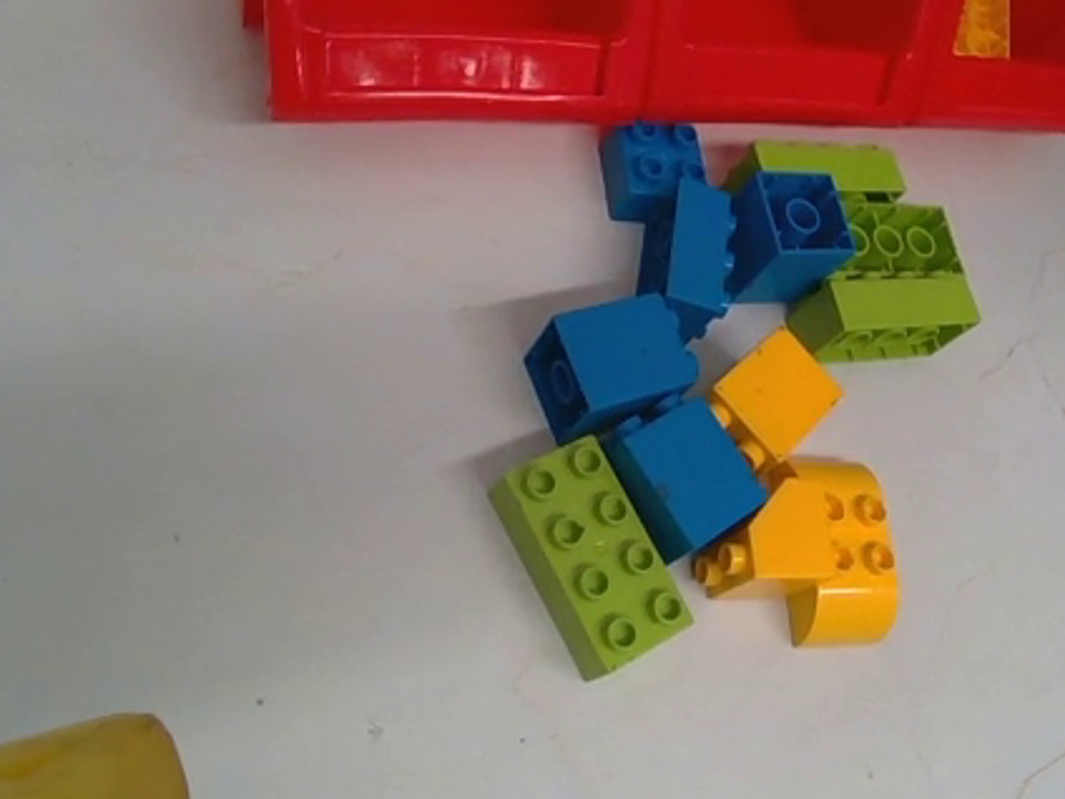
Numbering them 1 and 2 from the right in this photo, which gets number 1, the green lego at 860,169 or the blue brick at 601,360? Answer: the green lego
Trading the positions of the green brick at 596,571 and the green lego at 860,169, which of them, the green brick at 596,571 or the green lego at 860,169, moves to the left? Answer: the green lego
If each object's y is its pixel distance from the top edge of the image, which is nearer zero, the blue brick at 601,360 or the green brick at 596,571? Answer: the blue brick
